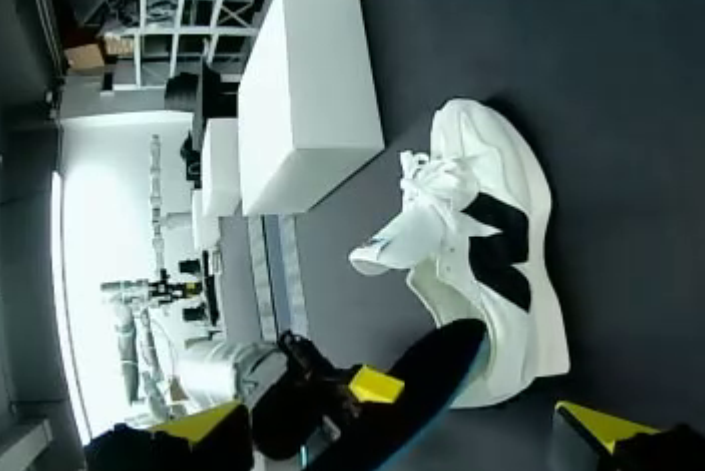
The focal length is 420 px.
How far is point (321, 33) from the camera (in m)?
0.567
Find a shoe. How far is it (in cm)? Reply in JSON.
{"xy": [467, 233], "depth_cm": 34.2}
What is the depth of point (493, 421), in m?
0.452
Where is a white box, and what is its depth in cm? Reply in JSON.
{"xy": [307, 95], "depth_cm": 53.8}
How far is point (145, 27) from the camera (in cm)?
296.1
